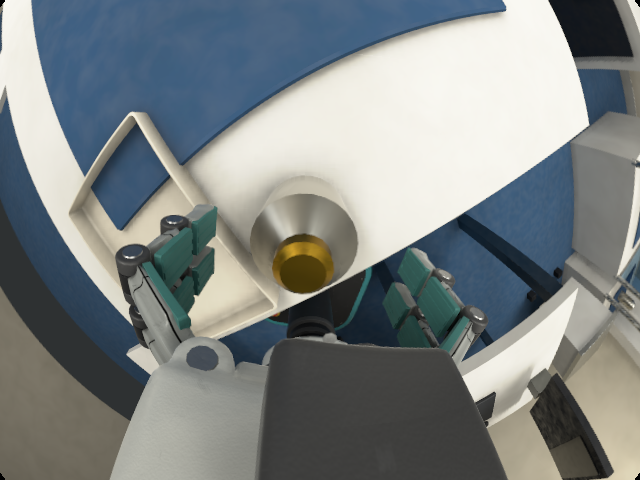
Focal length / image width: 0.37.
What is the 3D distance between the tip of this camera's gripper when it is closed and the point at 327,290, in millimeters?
793

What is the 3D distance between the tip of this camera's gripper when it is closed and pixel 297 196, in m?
0.05

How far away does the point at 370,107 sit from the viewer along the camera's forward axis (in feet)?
0.70

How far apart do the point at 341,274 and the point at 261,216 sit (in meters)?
0.08

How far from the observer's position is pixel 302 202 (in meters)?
0.17

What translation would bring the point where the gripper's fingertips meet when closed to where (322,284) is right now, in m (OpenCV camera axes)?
(0.009, 0.017, 0.009)

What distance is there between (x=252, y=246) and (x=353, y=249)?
0.08 m

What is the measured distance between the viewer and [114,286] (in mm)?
294

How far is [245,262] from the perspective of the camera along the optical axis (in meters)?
0.26

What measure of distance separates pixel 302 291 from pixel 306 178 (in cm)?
11.7

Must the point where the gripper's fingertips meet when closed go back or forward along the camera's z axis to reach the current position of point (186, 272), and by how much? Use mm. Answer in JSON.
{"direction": "back", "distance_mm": 37}

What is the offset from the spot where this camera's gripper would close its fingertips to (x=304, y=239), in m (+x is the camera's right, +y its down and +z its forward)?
(-0.003, -0.013, 0.005)

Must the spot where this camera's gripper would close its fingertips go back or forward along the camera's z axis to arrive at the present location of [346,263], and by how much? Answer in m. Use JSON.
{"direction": "forward", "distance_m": 0.041}

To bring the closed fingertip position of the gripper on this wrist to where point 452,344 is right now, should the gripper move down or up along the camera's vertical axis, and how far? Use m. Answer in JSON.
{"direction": "down", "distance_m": 0.024}

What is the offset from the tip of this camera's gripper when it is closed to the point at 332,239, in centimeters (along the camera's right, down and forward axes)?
(1.6, -1.4, 2.1)

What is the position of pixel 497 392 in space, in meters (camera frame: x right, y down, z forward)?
(0.698, 0.600, 0.616)

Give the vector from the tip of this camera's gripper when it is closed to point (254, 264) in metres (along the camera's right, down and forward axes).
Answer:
(-0.070, 0.016, 0.123)

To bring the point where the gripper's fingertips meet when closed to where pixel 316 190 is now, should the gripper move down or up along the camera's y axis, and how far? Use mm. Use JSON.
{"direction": "up", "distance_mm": 52}

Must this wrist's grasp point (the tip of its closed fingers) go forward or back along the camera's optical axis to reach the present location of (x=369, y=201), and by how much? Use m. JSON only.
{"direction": "forward", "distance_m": 0.108}

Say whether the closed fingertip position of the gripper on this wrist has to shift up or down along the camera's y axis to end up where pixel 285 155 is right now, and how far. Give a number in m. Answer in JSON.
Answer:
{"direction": "up", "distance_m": 0.100}
